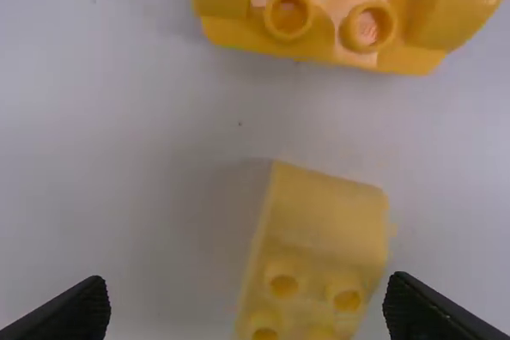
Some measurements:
three-part TCP move to the sloped yellow block = 1.6cm right, then 2.1cm up, then 0.6cm back
